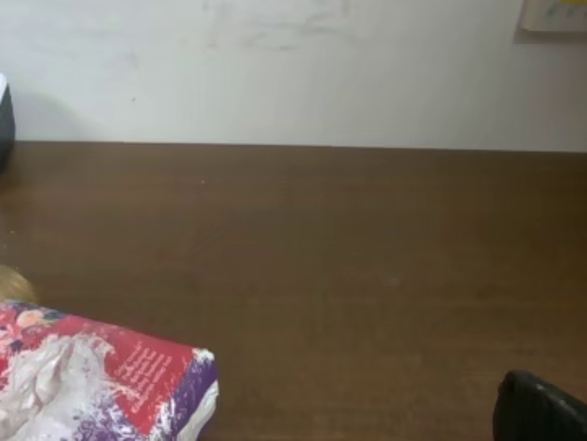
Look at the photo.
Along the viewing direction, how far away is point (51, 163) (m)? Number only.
0.544
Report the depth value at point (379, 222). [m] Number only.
0.500
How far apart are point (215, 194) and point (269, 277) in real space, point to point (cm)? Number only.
14.1
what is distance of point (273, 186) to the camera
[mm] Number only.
543
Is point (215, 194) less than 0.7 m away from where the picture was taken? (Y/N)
Y
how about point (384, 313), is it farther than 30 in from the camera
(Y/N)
N
